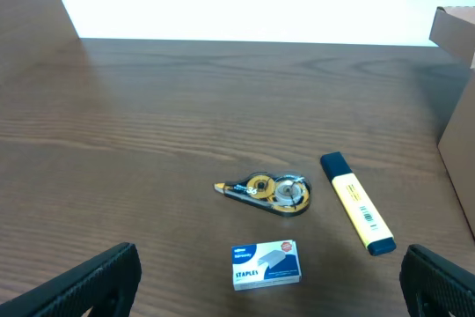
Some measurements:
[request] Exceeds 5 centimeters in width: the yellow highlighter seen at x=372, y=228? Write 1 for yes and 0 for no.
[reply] 0
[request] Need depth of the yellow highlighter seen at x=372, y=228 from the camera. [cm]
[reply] The camera is 24.3 centimeters from the yellow highlighter seen at x=372, y=228.
